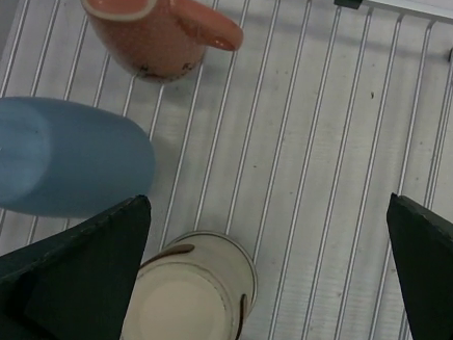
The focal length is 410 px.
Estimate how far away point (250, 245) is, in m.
0.34
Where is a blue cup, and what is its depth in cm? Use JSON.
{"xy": [50, 157], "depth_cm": 19.5}
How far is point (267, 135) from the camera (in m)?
0.35
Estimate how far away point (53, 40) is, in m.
0.35
